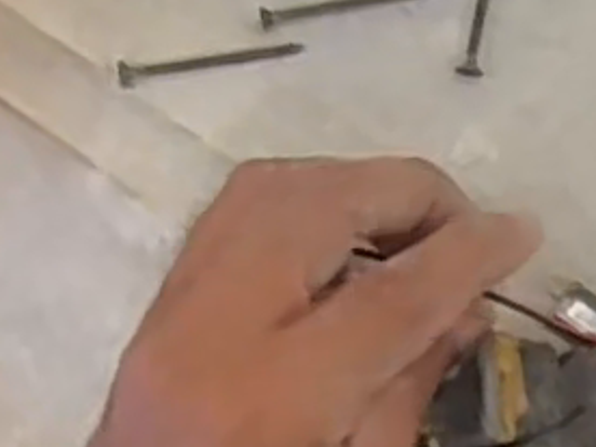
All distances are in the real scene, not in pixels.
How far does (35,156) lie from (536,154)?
0.426 feet

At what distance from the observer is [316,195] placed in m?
0.264

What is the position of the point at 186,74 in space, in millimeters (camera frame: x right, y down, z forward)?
(-29, -39, 330)

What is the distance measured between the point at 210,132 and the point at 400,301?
0.317 ft

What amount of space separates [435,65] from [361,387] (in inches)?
4.12

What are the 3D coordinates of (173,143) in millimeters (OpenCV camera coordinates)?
(-32, -21, 331)

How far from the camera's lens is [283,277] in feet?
0.842

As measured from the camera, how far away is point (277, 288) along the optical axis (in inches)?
10.05

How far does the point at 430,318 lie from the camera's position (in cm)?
25.4

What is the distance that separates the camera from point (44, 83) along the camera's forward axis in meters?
0.335

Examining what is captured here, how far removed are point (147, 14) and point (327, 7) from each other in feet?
0.154

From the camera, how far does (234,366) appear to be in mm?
244

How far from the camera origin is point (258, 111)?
328 millimetres

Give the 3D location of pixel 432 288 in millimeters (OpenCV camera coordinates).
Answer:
(27, 13, 256)

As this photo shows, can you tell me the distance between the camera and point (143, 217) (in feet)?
1.085

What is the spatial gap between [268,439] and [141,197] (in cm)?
11.0

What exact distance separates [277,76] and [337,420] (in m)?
0.113

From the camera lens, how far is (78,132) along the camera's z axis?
13.11 inches
